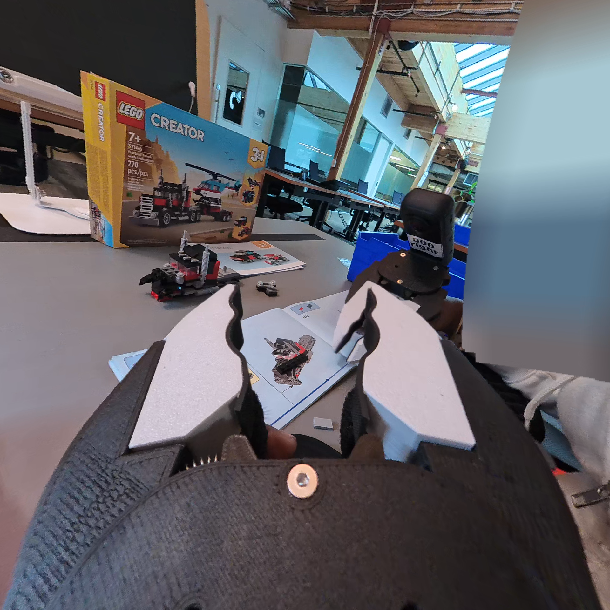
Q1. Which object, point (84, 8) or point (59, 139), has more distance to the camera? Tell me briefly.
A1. My answer is point (59, 139).

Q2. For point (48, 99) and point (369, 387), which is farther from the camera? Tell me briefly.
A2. That's point (48, 99).

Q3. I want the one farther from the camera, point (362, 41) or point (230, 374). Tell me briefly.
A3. The farther one is point (362, 41).

